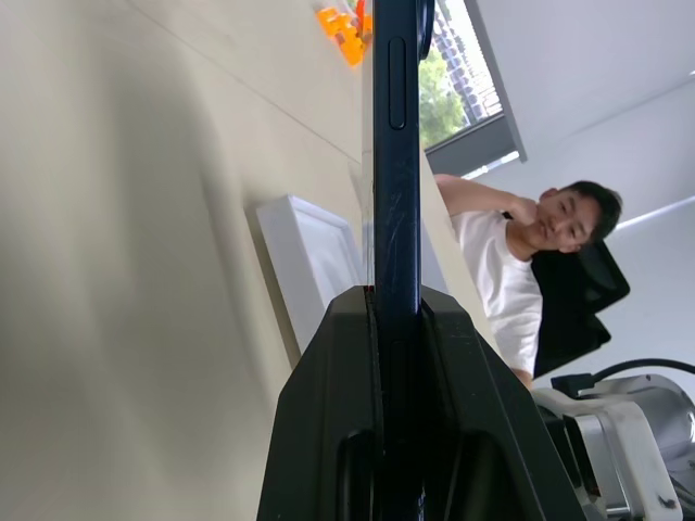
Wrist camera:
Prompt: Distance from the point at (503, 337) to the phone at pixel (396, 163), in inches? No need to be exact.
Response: 41

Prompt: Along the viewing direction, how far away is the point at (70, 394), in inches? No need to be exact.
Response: 5

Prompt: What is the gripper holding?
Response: It is holding a slim, dark blue phone, seen edge-on.

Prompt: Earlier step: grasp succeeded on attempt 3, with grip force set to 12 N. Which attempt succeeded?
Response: The grasp succeeded on attempt 3.

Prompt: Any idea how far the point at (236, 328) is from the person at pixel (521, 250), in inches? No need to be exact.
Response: 40

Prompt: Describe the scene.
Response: The view is turned sideways, with a pale tabletop on the left holding a shallow white box and a small orange object. A slim dark blue device stands between black gripper jaws in the middle. On the right, a person in a white T-shirt sits near a window, with some white and silver equipment below them in the image.

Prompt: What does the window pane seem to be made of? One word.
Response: Glass

